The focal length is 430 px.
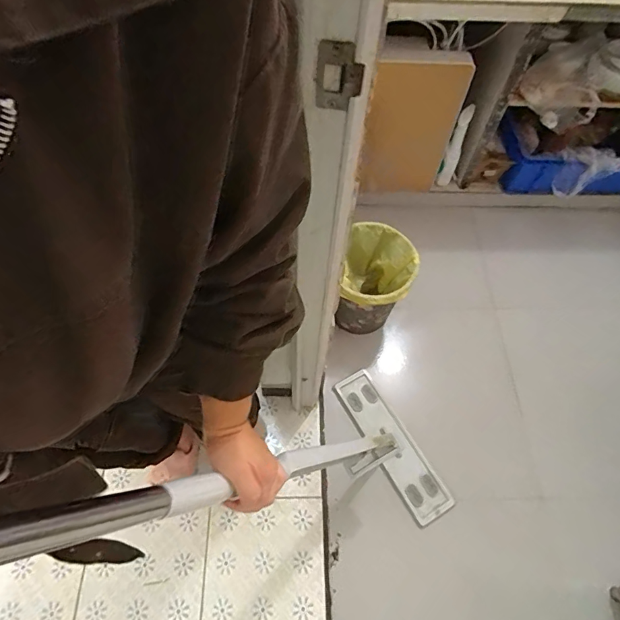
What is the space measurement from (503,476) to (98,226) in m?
1.600

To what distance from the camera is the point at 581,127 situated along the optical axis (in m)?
1.429

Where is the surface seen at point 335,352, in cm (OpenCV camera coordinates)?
(8.7, 14.4, 143.1)

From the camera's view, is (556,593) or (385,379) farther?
(385,379)

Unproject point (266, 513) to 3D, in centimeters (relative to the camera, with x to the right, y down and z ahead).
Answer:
(-11.7, 54.8, 115.0)

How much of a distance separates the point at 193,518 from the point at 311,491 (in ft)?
1.054

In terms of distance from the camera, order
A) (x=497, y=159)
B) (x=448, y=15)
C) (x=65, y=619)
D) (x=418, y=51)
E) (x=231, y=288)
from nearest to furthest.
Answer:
(x=231, y=288), (x=65, y=619), (x=448, y=15), (x=418, y=51), (x=497, y=159)

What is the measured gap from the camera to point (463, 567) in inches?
54.28

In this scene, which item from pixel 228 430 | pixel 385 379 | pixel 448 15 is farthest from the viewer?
pixel 385 379

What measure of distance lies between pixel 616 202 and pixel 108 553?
2105 millimetres

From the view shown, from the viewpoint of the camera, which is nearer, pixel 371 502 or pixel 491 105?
pixel 491 105

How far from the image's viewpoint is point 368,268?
4.471 feet

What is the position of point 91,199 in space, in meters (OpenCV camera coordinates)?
(-0.088, -0.045, 0.172)

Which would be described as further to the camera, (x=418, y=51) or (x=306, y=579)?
(x=418, y=51)

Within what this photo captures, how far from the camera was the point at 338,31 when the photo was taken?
0.334 m

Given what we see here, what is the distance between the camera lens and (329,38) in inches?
13.36

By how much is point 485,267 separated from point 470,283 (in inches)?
6.04

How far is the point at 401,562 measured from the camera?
4.582 ft

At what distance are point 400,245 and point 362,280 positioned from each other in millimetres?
199

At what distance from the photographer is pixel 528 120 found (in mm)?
1512

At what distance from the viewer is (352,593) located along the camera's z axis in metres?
1.282

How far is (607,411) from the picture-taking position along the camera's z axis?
203.3 cm

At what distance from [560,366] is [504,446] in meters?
0.825
